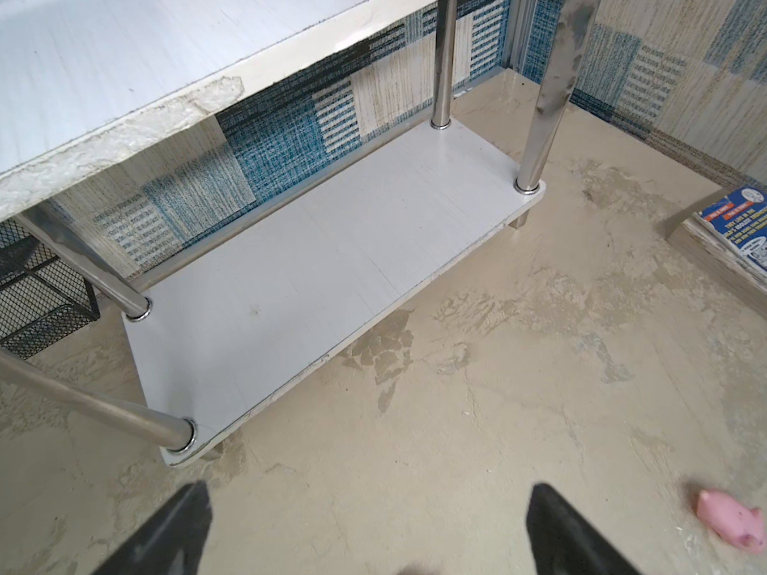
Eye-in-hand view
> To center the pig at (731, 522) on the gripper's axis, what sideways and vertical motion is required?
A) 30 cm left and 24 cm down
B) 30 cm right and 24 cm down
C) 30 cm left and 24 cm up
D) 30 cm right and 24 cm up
B
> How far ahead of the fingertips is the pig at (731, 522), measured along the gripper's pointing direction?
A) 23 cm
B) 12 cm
B
